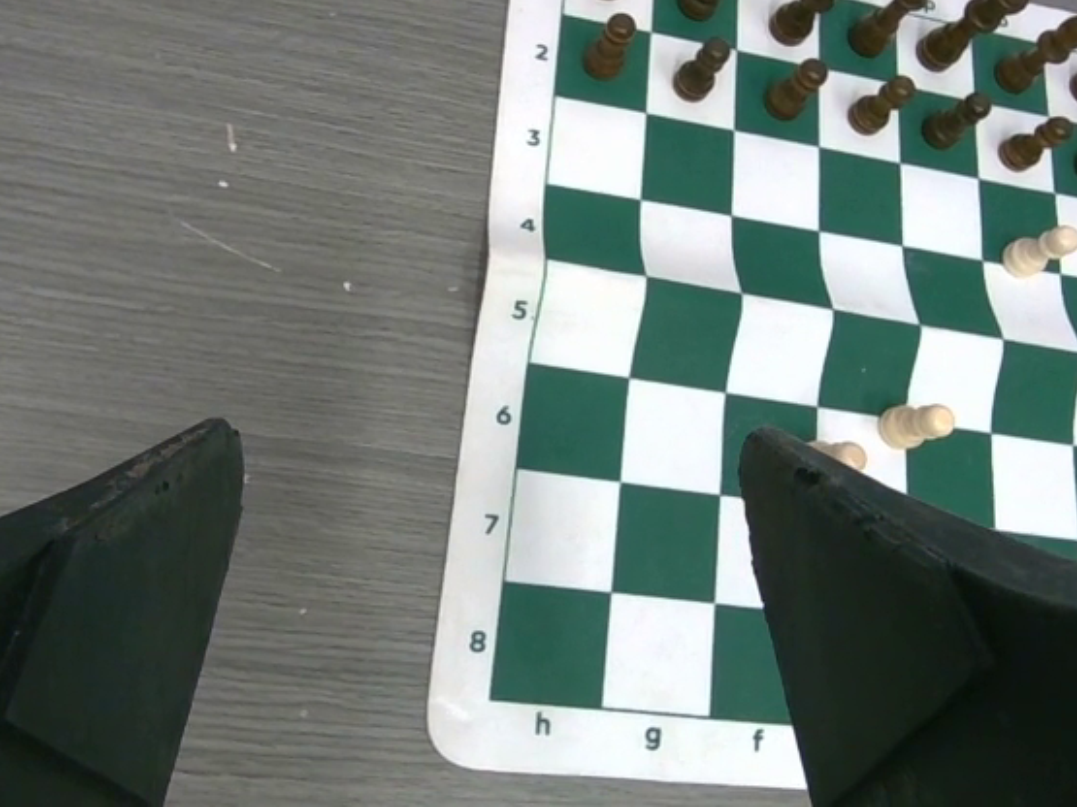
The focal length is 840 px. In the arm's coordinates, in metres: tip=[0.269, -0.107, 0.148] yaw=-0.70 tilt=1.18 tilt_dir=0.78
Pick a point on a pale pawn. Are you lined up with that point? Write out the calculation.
Pale pawn: at (1031, 253)
Spot straight below the gripper: (407, 519)
Offset right in the picture ≈ 0.246 m
Offset up in the picture ≈ 0.107 m
Picture right, in the arm's axes = (cos(yaw), sin(yaw)) = (cos(-0.70), sin(-0.70)) = (0.765, -0.644)
Picture up, in the arm's axes = (-sin(yaw), cos(yaw)) = (0.644, 0.765)
Move = offset right × picture right + offset up × picture up = 0.246 × (0.765, -0.644) + 0.107 × (0.644, 0.765) = (0.257, -0.077) m
Goal = tip + move = (0.269, -0.107) + (0.257, -0.077) = (0.526, -0.184) m
Distance to move = √(0.257² + (-0.077)²) = 0.268 m
Lined up (within 0.02 m)? 0.268 ≥ 0.02, so no
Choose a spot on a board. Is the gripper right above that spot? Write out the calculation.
Board: at (746, 278)
Spot straight below the gripper: (407, 519)
Offset right in the picture ≈ 0.121 m
Offset up in the picture ≈ 0.089 m
Picture right, in the arm's axes = (cos(yaw), sin(yaw)) = (cos(-0.70), sin(-0.70)) = (0.765, -0.644)
Picture up, in the arm's axes = (-sin(yaw), cos(yaw)) = (0.644, 0.765)
Move = offset right × picture right + offset up × picture up = 0.121 × (0.765, -0.644) + 0.089 × (0.644, 0.765) = (0.150, -0.010) m
Goal = tip + move = (0.269, -0.107) + (0.150, -0.010) = (0.419, -0.117) m
Distance to move = √(0.150² + (-0.010)²) = 0.150 m
Lined up (within 0.02 m)? 0.150 ≥ 0.02, so no
